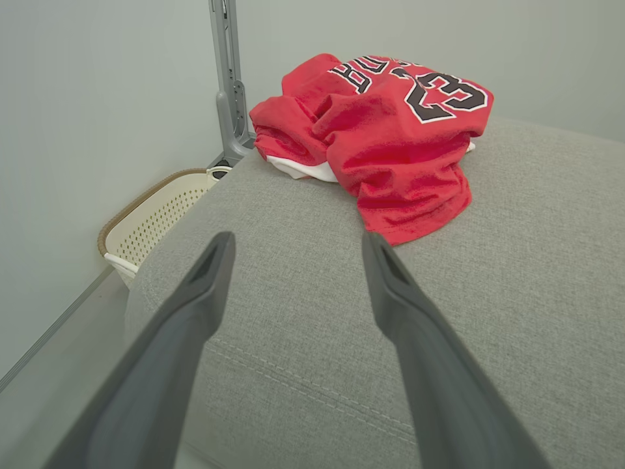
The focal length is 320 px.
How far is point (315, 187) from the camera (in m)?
0.323
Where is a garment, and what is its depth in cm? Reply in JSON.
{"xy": [387, 141], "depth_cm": 27.3}
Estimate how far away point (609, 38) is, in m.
0.563
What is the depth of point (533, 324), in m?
0.214
